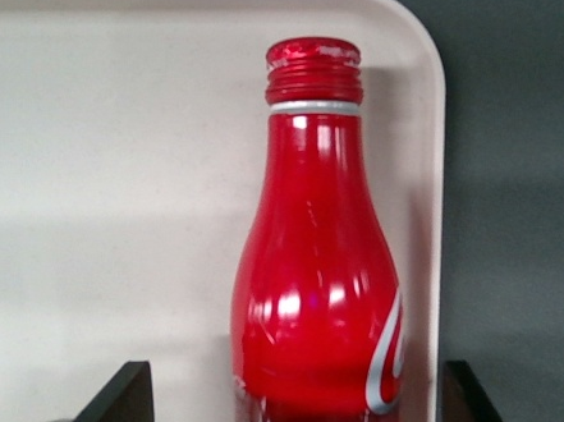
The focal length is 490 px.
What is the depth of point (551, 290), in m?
0.175
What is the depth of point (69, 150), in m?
0.178
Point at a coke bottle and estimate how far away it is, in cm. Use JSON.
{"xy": [317, 279], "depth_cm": 13.4}
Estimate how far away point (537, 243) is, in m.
0.174
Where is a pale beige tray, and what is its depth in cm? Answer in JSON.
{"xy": [76, 148], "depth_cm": 17.8}
